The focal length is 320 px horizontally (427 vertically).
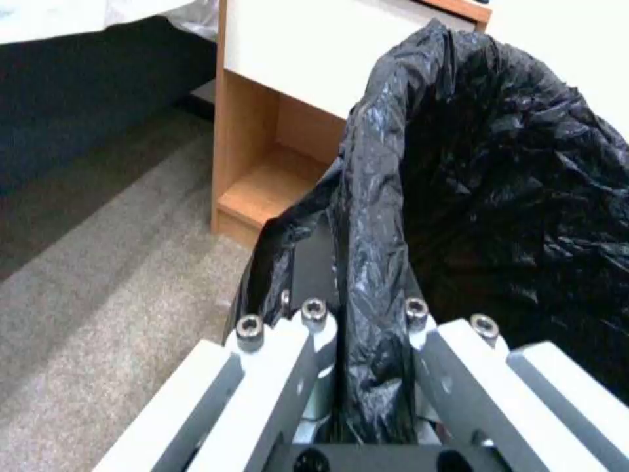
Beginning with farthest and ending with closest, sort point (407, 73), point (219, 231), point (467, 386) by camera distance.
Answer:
point (219, 231), point (407, 73), point (467, 386)

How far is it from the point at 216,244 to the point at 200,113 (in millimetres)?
492

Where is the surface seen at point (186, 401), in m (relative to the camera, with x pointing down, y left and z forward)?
(0.027, 0.027, 0.068)

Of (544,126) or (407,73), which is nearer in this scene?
(407,73)

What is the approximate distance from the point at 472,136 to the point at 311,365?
147mm

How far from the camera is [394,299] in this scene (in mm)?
92

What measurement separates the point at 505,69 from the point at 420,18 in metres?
0.317

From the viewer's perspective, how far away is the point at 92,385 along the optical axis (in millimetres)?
457

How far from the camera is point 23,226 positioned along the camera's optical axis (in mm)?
611

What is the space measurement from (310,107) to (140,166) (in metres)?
0.449

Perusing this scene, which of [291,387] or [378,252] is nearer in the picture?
[291,387]

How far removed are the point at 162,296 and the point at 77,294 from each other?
0.448ft

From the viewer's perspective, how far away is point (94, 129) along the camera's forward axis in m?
0.463

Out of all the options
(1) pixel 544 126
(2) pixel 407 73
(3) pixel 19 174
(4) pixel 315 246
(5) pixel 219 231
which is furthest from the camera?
(5) pixel 219 231

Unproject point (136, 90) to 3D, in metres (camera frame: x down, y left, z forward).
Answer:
(-0.176, 0.287, 0.513)

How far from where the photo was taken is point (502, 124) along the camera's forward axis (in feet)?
0.584

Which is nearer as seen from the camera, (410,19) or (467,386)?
(467,386)

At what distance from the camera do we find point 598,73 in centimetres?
49.5

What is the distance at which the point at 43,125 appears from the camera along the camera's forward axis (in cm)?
39.5

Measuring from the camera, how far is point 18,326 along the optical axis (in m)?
0.488

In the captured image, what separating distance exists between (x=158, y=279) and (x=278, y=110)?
1.485 feet

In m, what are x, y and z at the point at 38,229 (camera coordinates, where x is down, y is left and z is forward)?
(-0.009, 0.534, 0.614)

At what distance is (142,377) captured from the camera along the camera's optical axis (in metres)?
0.479
